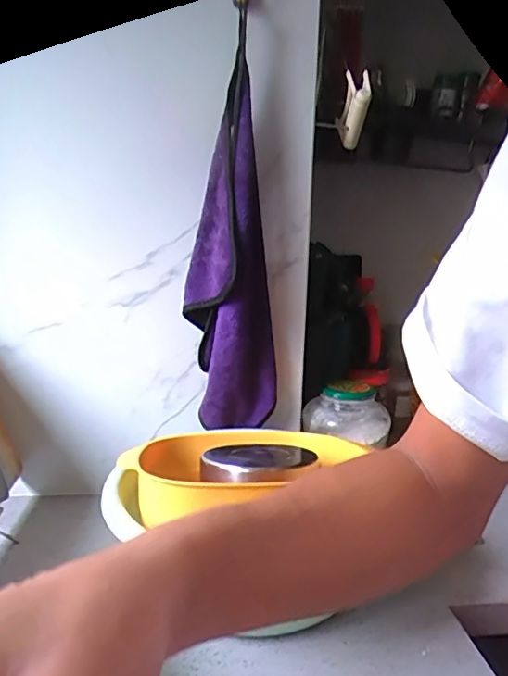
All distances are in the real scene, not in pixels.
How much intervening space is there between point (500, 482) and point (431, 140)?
30.61 inches

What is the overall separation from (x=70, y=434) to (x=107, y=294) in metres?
0.262

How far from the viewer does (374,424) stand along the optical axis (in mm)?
765

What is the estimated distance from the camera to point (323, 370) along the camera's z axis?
0.876 m

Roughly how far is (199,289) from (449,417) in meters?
0.422

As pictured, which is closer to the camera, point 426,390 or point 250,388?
point 426,390

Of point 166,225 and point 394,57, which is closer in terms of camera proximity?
point 166,225

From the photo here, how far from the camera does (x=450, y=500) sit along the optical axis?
33.2 cm

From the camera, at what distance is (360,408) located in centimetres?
77.5

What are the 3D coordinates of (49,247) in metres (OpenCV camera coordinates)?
(-0.204, -0.090, 0.531)

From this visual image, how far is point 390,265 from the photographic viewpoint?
1.167 metres

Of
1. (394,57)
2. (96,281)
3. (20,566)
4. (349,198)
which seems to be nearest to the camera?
(20,566)

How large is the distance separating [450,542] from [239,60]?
0.560m

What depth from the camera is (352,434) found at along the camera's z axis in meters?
0.758

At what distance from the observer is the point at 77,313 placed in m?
0.680

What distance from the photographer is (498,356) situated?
0.918 ft

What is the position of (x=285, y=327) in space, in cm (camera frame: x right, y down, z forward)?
(4.2, -1.4, 72.1)

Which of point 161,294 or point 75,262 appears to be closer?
point 75,262

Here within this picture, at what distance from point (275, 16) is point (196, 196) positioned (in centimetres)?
24.7

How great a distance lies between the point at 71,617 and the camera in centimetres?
15.6

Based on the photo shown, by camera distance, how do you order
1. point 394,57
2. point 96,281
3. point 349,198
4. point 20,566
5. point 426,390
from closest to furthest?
point 426,390 → point 20,566 → point 96,281 → point 394,57 → point 349,198

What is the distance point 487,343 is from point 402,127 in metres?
0.784

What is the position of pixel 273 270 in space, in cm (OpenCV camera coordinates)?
(2.5, -9.0, 71.0)
